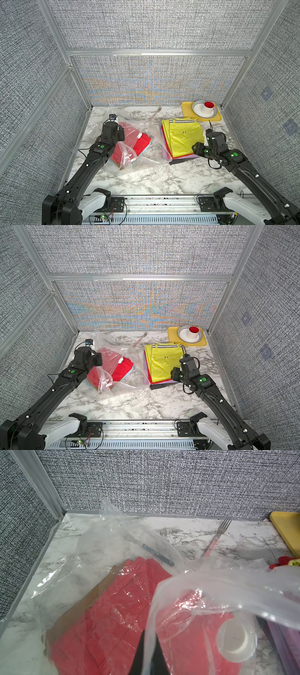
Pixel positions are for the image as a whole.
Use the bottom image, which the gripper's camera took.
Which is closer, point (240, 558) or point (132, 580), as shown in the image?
point (132, 580)

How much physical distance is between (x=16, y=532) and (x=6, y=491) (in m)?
0.098

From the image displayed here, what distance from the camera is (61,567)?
1.106 ft

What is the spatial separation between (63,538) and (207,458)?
493 mm

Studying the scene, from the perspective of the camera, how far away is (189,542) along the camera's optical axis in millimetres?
415

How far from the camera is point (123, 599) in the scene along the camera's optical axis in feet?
0.799

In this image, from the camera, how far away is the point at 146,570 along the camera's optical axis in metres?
0.284

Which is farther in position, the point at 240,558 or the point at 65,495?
the point at 65,495

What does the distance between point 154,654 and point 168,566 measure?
0.299 m

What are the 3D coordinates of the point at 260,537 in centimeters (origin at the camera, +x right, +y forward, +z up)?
(38.2, 44.7, 8.1)

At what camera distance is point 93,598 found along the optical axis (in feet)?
0.792

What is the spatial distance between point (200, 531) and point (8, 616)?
22.05 inches

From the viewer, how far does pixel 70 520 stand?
0.428 metres

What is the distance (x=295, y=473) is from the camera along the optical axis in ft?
1.341

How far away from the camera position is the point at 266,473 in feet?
1.338

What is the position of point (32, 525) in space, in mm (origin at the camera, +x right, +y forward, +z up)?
(-368, 383, 108)

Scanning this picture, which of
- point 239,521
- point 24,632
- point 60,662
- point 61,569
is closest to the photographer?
point 60,662
